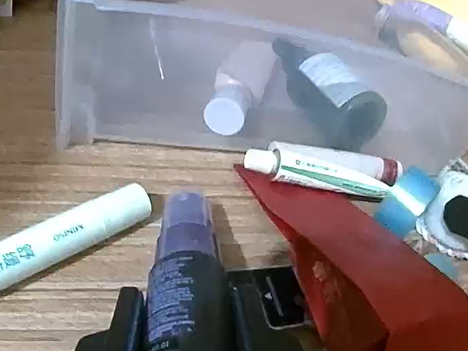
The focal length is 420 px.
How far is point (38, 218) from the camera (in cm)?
16.3
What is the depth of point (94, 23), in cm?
15.2
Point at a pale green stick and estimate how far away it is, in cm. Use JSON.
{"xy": [20, 264], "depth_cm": 13.3}
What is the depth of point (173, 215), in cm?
15.0
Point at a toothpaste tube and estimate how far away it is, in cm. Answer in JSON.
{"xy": [326, 166], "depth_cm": 19.6}
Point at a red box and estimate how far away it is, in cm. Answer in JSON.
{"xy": [353, 292], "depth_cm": 11.4}
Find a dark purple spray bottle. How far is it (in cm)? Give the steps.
Location: (186, 298)
Endpoints: (145, 298), (231, 301)
Size in pixels = √((231 − 145)² + (301 − 298)²) = 86 px
Real size ≈ 2.3 cm
Depth = focal length × real size ÷ size in pixels = 420 × 2.3 ÷ 86 = 11.2 cm
